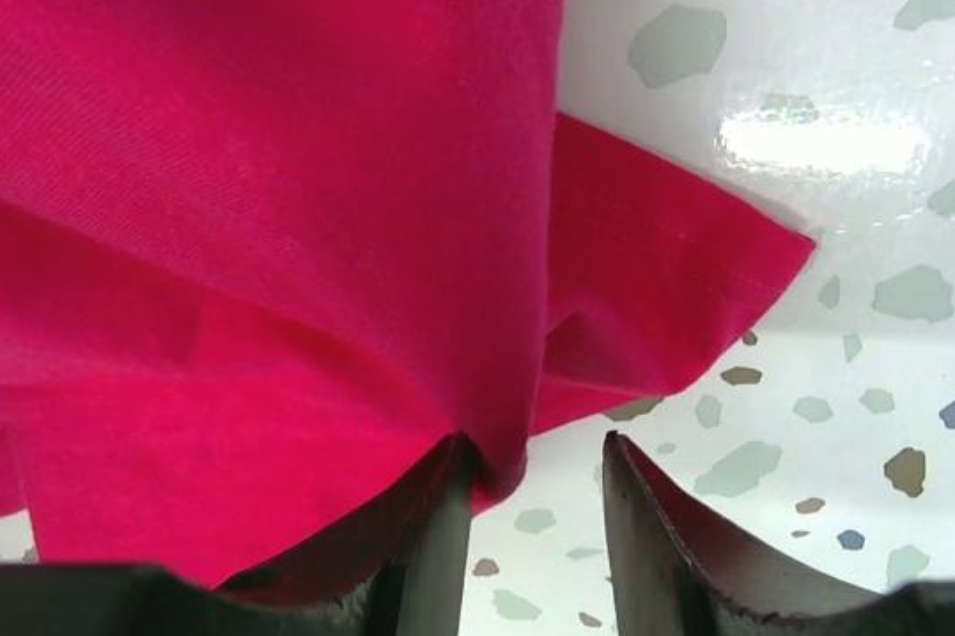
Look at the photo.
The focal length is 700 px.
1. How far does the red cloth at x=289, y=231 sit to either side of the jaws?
It comes to 0.041 m to the left.
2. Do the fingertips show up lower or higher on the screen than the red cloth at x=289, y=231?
The fingertips are lower in the image.
